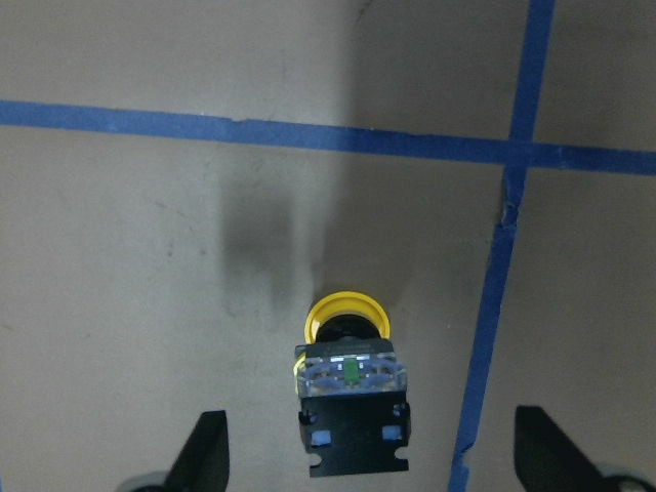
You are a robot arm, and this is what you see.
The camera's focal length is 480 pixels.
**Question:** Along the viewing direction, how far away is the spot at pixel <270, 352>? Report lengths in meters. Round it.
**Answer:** approx. 0.22 m

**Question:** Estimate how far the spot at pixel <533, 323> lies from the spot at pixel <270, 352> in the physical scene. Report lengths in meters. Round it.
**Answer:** approx. 0.12 m

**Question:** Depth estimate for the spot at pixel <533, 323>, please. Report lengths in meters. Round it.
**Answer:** approx. 0.22 m

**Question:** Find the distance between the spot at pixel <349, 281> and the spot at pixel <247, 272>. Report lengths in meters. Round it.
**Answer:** approx. 0.04 m

